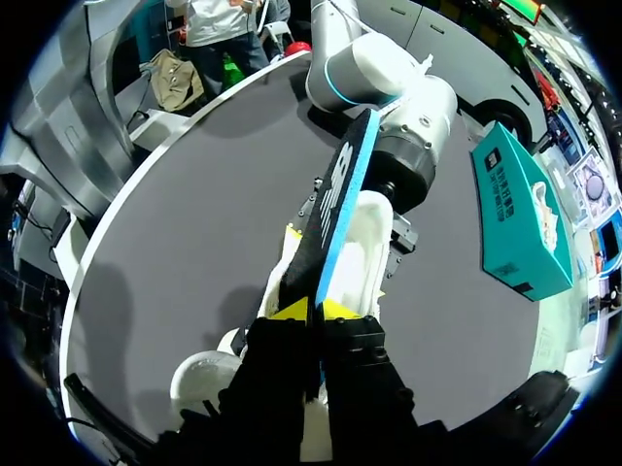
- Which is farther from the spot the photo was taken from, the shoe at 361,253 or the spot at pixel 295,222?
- Farther: the spot at pixel 295,222
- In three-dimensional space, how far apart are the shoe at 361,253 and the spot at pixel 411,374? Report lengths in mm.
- roughly 200 millimeters
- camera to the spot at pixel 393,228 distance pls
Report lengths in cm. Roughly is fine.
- Around 20 centimeters.
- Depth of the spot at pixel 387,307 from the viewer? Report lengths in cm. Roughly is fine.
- It's roughly 23 centimeters from the lens.
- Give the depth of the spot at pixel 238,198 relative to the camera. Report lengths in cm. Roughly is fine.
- I'd say 27 centimeters.
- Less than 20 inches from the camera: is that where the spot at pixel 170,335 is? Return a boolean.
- True
